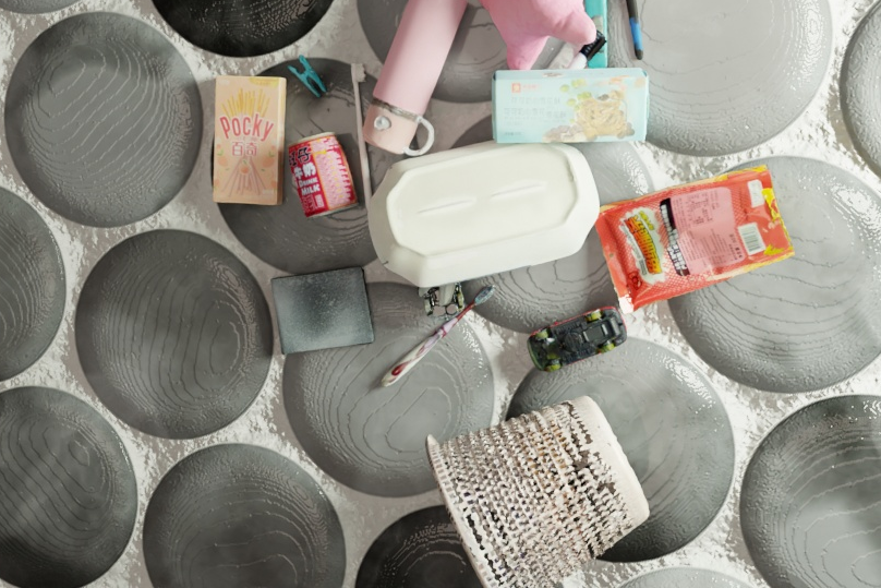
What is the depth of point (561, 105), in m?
1.10
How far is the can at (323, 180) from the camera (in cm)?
119.7
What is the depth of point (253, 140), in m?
1.22
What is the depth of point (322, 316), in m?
1.22
